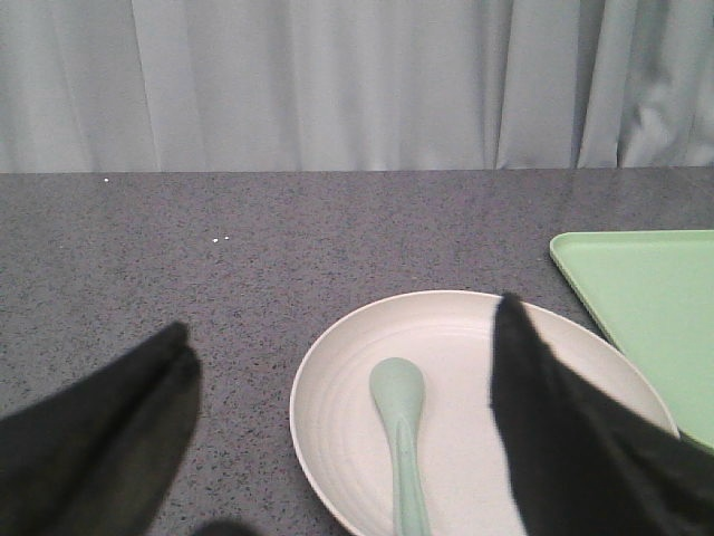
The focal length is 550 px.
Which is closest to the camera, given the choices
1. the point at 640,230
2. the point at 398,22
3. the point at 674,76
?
the point at 640,230

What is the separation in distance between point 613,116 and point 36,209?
0.707 metres

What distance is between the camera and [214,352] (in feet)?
1.353

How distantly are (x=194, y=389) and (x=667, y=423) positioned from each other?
310 mm

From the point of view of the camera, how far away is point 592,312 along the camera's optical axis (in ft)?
1.435

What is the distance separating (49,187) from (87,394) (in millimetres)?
690

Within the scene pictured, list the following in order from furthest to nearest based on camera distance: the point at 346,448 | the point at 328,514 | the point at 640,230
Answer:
the point at 640,230 > the point at 346,448 > the point at 328,514

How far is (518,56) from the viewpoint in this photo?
0.657m

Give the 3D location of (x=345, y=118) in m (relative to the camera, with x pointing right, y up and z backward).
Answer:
(-0.016, 0.159, -0.700)

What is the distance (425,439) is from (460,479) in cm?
3.2

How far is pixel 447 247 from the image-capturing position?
0.551 m

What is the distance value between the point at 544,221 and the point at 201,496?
0.446 m

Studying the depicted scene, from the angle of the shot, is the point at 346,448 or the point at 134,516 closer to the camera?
the point at 134,516

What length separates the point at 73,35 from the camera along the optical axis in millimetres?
627

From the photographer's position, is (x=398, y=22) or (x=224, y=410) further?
(x=398, y=22)

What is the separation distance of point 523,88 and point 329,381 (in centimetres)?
47.7

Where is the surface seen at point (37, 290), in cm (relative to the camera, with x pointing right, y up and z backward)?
(-28.0, -4.2, -48.1)

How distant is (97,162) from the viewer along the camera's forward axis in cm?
70.4

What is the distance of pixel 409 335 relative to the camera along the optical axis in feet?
1.351

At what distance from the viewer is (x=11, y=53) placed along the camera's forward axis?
0.635m

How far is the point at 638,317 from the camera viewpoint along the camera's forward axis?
444mm

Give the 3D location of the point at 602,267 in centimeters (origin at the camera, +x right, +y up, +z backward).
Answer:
(22.7, -2.3, -51.0)

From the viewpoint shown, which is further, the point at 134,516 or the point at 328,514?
the point at 328,514
